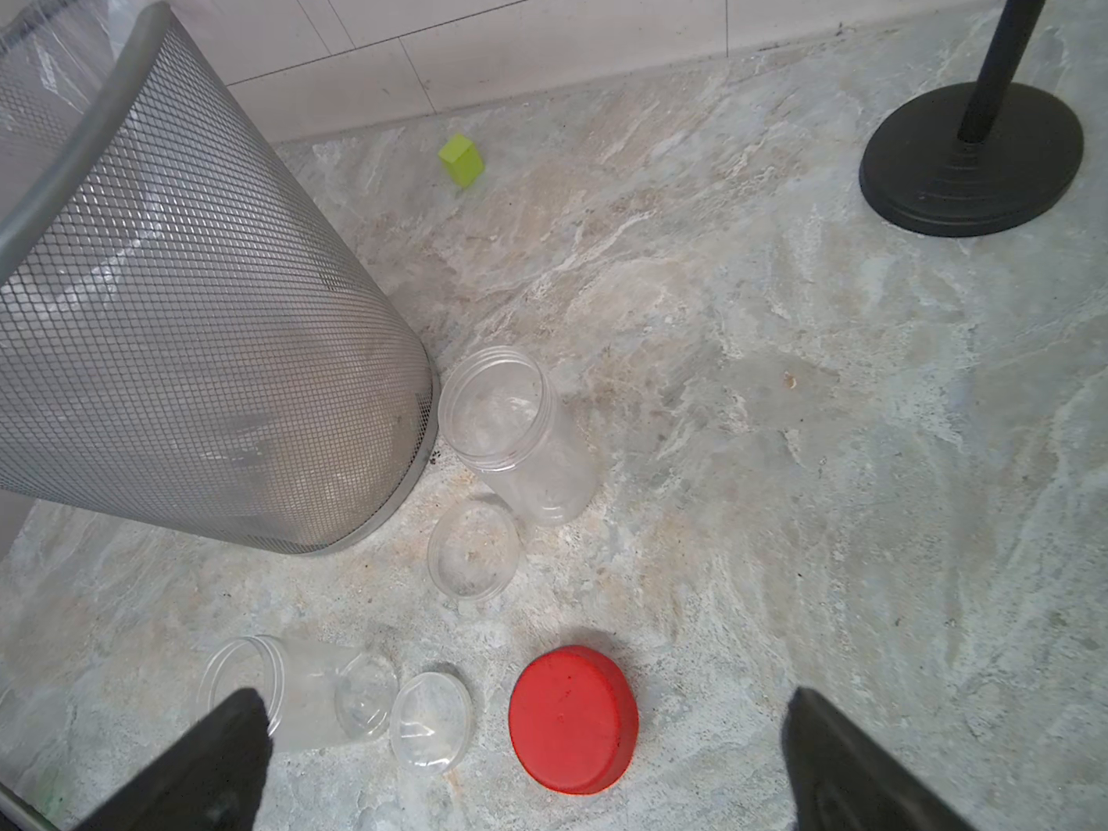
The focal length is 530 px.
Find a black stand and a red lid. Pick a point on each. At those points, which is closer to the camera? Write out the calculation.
Black stand: pixel (973, 154), depth ≈ 33.8 cm
Red lid: pixel (573, 711), depth ≈ 29.0 cm
Comparison: 29.0 < 33.8
Answer: red lid
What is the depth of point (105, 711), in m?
0.448
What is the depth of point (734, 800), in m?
0.271
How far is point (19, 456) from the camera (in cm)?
22.9
